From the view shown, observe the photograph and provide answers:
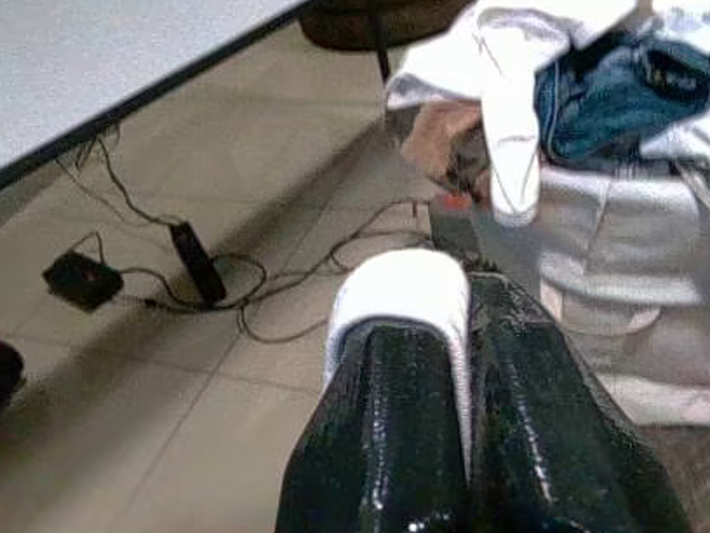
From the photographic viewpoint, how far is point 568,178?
1.641 feet

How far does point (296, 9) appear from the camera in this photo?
85.4 centimetres

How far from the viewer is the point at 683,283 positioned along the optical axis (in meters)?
0.522

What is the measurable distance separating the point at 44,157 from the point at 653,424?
63.6 cm

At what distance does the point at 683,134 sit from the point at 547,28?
130 mm

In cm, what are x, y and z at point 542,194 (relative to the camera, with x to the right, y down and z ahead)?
(14.1, -5.4, 51.7)

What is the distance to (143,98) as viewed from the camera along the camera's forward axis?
75.1 centimetres

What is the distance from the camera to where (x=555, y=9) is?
509 mm

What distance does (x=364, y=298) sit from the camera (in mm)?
83

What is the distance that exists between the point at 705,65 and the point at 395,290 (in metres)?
0.442

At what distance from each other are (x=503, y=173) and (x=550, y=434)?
0.449 m

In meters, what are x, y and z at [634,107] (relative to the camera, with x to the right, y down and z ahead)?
(0.190, -0.108, 0.460)

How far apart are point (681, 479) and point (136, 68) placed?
0.688m

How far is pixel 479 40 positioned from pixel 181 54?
15.05 inches

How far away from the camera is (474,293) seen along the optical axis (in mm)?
89

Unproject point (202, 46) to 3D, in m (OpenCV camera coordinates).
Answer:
(-0.174, -0.253, 0.798)

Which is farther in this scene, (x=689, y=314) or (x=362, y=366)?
(x=689, y=314)

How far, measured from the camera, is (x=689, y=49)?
0.453 meters

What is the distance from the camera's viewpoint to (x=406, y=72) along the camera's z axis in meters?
0.580

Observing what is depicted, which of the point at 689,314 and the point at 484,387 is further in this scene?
the point at 689,314
